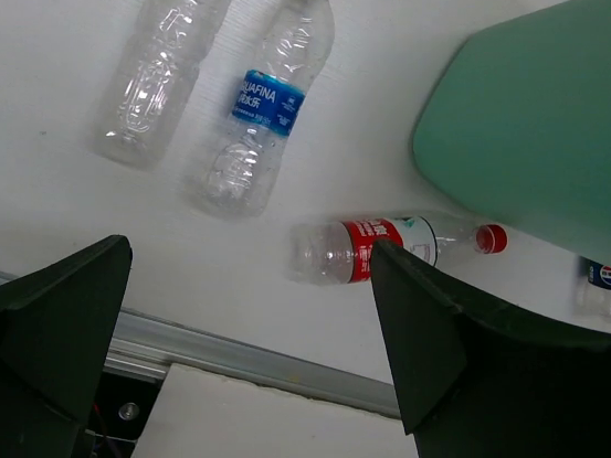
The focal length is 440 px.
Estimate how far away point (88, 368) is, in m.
0.116
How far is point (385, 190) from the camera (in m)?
0.468
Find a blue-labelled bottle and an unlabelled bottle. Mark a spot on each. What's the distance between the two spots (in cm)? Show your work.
Blue-labelled bottle: pixel (266, 105), depth ≈ 36.0 cm
Unlabelled bottle: pixel (164, 50), depth ≈ 38.0 cm
Offset in the image plane ≈ 10.4 cm
Depth offset = 38.0 − 36.0 = 2.0 cm
Straight-line distance = √(offset in the image plane² + depth offset²) = √(10.4² + 2.0²) = 10.6 cm
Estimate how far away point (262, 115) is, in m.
0.361
